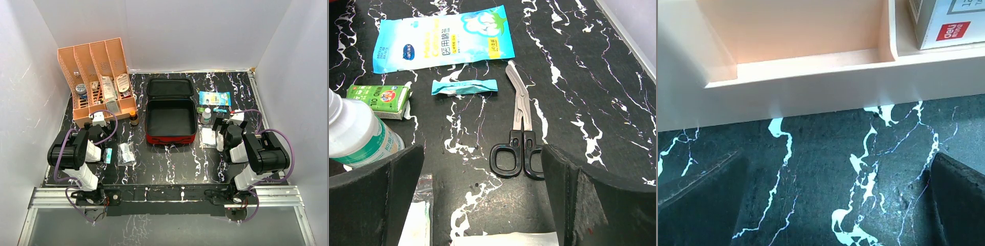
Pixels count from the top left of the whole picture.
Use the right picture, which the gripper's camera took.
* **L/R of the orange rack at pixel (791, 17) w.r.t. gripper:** Left.
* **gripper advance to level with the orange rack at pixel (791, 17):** 0.04 m.
